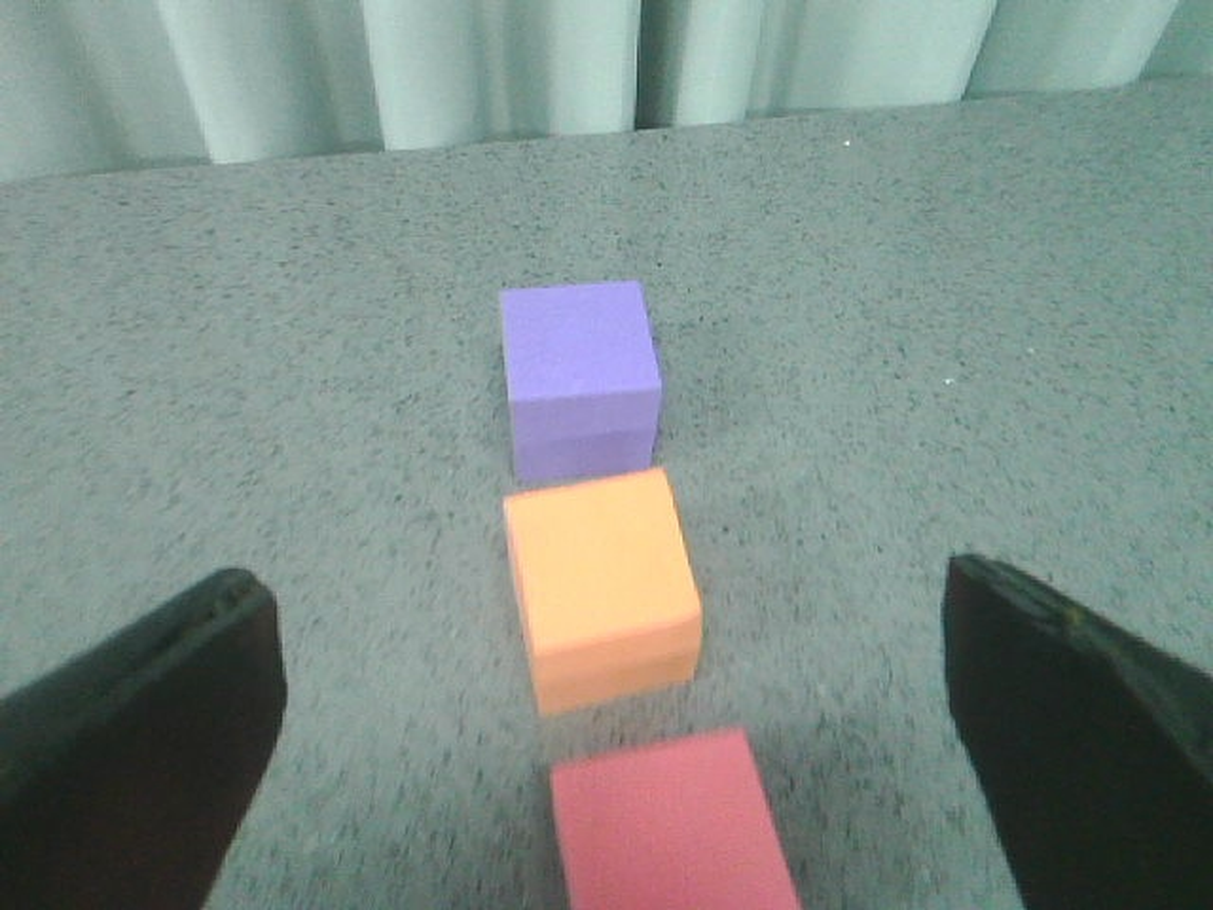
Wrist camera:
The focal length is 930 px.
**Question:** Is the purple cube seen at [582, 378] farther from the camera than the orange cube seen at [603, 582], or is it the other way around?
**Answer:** purple cube

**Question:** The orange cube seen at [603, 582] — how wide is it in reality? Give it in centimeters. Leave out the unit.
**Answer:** 5.8

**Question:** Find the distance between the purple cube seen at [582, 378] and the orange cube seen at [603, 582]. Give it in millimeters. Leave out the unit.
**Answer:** 90

